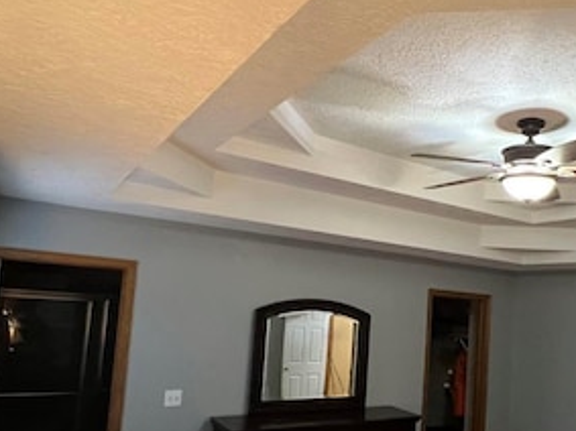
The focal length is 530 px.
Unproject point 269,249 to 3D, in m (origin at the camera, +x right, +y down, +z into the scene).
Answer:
(-0.10, 0.28, 4.25)

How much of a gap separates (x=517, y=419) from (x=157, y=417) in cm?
353

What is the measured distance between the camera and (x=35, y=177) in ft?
9.31

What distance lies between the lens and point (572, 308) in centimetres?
464

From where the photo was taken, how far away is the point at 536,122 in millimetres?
2517

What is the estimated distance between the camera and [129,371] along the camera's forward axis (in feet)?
12.2

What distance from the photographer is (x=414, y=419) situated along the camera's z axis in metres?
4.08

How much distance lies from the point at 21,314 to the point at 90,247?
1.53m

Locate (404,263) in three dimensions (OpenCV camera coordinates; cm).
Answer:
(109, 45, 476)

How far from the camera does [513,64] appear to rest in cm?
206

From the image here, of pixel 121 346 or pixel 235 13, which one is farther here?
pixel 121 346

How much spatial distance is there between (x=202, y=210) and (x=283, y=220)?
1.76 ft

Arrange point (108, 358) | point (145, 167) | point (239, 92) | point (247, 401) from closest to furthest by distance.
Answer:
point (239, 92) < point (145, 167) < point (247, 401) < point (108, 358)

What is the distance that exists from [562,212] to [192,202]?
2.69 meters

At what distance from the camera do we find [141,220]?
3.88 m

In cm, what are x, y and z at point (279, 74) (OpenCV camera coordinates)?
(-1, -42, 171)

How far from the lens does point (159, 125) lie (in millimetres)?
1826

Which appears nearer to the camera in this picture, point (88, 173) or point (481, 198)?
point (88, 173)

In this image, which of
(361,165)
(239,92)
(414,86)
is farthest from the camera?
(361,165)

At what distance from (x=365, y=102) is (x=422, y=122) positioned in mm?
373

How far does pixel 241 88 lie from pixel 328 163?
4.70 ft

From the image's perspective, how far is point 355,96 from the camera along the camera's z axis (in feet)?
8.39

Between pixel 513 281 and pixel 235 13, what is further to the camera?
pixel 513 281
